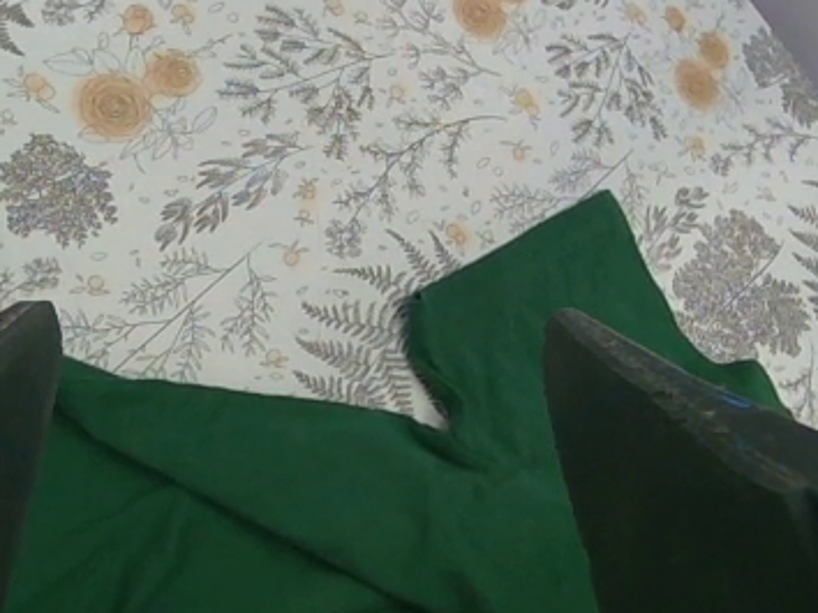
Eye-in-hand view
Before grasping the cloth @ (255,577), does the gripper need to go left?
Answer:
Yes.
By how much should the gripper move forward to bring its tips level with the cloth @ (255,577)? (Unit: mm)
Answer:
61 mm.
